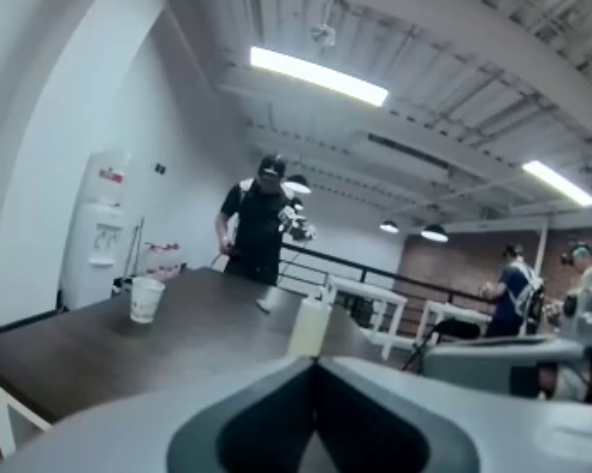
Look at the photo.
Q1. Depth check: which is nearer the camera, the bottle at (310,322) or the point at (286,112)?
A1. The bottle at (310,322) is the nearer one.

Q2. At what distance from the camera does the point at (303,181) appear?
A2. Close to 412.5 centimetres.

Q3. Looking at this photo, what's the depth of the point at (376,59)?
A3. That's 204.8 centimetres.

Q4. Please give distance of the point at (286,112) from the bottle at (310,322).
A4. Estimated: 376.9 centimetres.

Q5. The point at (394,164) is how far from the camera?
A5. Around 357.5 centimetres.

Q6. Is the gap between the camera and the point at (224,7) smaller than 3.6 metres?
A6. Yes.

